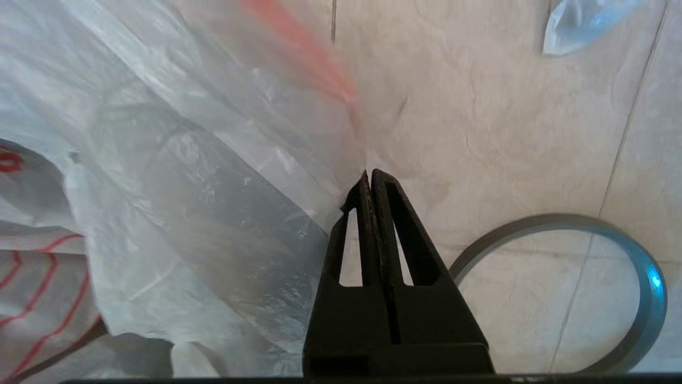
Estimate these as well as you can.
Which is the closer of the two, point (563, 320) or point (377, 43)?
point (377, 43)
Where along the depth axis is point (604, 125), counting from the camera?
0.343 m
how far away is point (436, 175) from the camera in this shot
0.370 m
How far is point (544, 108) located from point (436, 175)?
0.125 m
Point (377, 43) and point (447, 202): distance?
0.182 m
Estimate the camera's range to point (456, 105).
0.346 m
